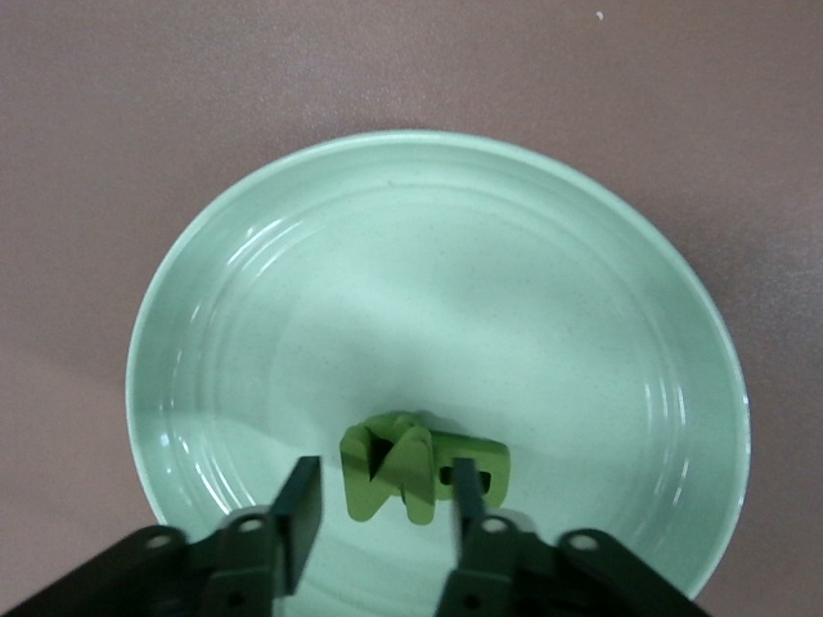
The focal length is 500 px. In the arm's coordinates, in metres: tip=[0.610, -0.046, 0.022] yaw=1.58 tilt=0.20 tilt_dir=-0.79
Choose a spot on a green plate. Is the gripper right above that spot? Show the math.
Green plate: pixel (617, 334)
Where the gripper would land: (384, 502)
Error right in the picture ≈ 0.074 m
Error up in the picture ≈ 0.053 m
Picture right, in the arm's axes = (cos(yaw), sin(yaw)) = (cos(1.58), sin(1.58)) = (-0.009, 1.000)
Picture up, in the arm's axes = (-sin(yaw), cos(yaw)) = (-1.000, -0.009)
Move = error right × picture right + error up × picture up = 0.074 × (-0.009, 1.000) + 0.053 × (-1.000, -0.009) = (-0.054, 0.074) m
Goal = tip + move = (0.610, -0.046) + (-0.054, 0.074) = (0.556, 0.028) m
Distance to move = √((-0.054)² + 0.074²) = 0.092 m
Lined up (within 0.02 m)? 0.092 ≥ 0.02, so no
